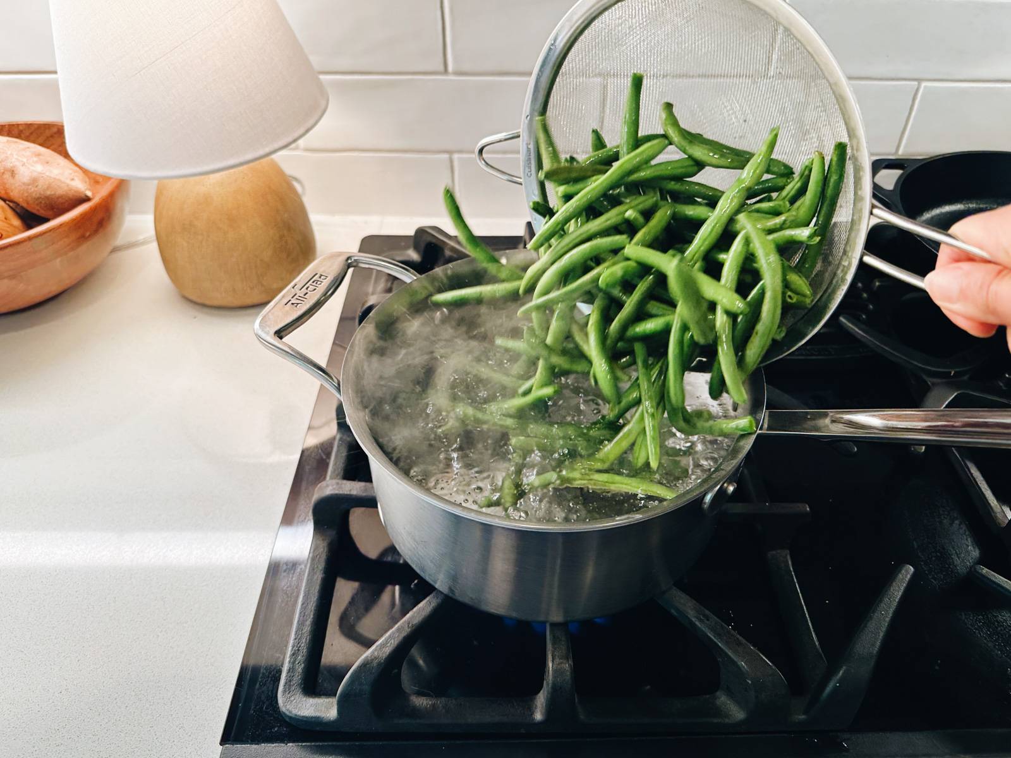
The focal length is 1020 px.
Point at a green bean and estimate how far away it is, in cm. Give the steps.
Location: (727, 326)
Edge pixels: (731, 395), (737, 235)
Size in pixels = sqrt((737 - 731)**2 + (395 - 235)**2) = 160 px
True size ~ 7.9 cm
Distance from the camera = focal length * true size / size in pixels = 1020 * 7.9 / 160 = 50.4 cm
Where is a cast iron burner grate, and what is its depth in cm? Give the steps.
Location: (556, 691)
Edge pixels: (293, 636), (874, 661)
Size in pixels = sqrt((874 - 293)**2 + (661 - 636)**2) = 582 px
True size ~ 28.8 cm
Distance from the camera = focal length * true size / size in pixels = 1020 * 28.8 / 582 = 50.5 cm
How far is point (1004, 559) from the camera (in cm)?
58.0
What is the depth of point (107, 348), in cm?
73.9
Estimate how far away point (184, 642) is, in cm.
54.9
